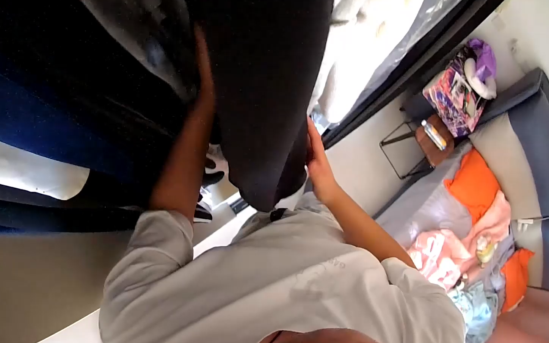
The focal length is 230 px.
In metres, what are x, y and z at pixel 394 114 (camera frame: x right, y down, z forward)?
(0.931, -0.415, 1.587)

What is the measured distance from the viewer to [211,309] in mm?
216

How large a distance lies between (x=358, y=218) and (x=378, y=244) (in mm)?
70

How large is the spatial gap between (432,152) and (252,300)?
136.5cm

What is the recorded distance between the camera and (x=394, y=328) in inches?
7.72

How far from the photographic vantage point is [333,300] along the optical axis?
0.807ft

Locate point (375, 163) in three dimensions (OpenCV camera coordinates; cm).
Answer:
(72.7, -4.8, 156.8)

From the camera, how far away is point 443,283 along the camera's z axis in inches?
41.37

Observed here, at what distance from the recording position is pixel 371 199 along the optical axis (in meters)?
1.546

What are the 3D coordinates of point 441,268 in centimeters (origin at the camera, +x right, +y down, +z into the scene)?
(98.2, 58.9, 102.8)

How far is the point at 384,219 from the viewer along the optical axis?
1.272 meters

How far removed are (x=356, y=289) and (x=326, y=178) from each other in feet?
0.664

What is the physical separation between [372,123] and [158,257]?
64.80 inches

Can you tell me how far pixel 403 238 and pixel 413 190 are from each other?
0.320 meters

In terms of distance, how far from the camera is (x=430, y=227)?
1.098 m

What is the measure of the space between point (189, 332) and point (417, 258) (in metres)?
1.226

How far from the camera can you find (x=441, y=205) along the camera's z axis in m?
1.106

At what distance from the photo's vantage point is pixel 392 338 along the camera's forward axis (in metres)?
0.183
